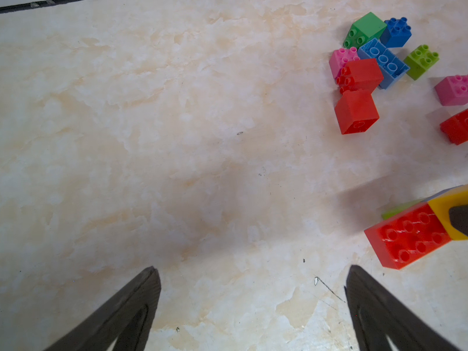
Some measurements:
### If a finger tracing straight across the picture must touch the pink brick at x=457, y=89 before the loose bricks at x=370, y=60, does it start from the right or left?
right

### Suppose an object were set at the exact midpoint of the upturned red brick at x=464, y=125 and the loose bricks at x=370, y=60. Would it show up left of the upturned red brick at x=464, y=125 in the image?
yes

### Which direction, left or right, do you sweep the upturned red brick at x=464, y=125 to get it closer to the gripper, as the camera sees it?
left

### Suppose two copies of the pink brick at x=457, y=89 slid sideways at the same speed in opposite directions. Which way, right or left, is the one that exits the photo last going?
left

